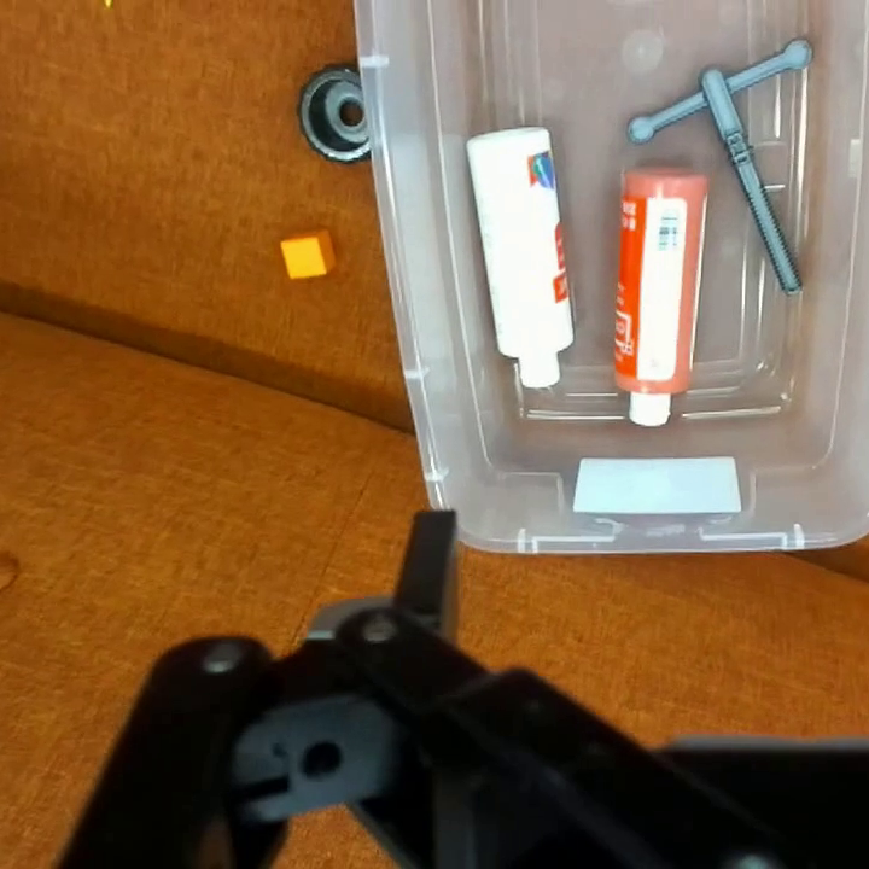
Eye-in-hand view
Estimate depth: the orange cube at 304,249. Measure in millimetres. 606 millimetres
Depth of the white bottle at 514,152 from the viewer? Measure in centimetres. 55 centimetres
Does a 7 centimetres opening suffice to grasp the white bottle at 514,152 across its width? Yes
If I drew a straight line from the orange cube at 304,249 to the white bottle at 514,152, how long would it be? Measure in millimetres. 164 millimetres
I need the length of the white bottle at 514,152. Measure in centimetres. 17 centimetres
